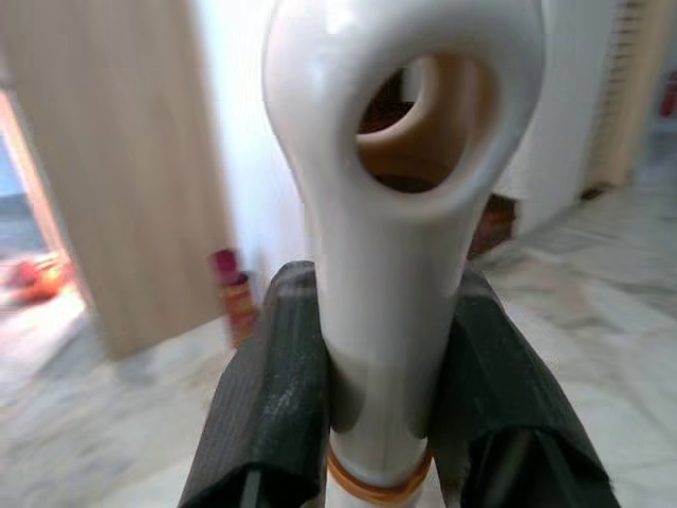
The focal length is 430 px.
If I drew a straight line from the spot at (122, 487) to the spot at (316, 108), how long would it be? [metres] 1.142
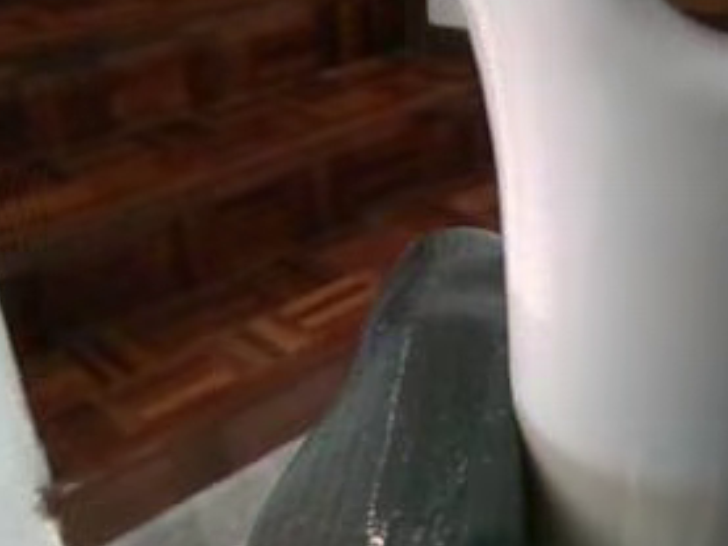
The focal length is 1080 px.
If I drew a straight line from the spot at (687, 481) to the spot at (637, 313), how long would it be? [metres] 0.012
